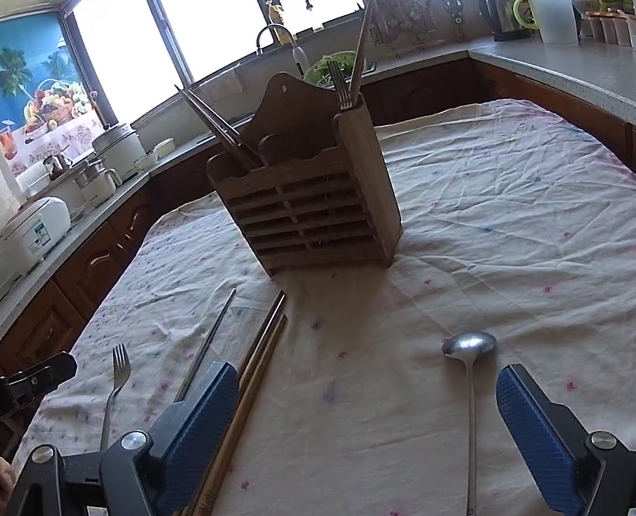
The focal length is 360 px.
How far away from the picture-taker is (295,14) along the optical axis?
1642 millimetres

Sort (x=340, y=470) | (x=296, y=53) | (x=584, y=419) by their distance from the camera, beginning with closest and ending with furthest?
(x=584, y=419), (x=340, y=470), (x=296, y=53)

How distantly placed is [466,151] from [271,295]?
1.055ft

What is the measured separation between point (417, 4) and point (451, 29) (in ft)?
0.647

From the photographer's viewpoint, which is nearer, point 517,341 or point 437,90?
point 517,341

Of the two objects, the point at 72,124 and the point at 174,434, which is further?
the point at 72,124

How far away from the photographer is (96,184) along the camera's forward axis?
1.460 metres

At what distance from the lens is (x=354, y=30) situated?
5.004 ft

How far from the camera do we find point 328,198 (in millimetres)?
302

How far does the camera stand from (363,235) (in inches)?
12.29

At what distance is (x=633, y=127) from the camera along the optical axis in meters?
0.305

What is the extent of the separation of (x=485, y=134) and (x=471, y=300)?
0.338 metres

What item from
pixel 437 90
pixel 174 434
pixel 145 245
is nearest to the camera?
pixel 174 434

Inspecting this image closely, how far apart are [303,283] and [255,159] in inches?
5.48

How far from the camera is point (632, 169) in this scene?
341mm

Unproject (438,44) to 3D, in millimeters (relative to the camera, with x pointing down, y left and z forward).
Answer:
(-975, -511, 1367)

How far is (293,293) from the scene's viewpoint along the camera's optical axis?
34.5 cm

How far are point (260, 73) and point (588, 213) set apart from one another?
71.54 inches

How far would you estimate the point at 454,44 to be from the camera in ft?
4.184

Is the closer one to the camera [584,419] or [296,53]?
[584,419]

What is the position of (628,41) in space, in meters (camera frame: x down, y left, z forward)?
(-0.562, -0.745, 0.521)

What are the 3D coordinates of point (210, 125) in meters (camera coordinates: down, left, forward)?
(-0.136, 0.115, 0.348)

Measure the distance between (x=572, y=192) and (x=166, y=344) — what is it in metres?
0.448
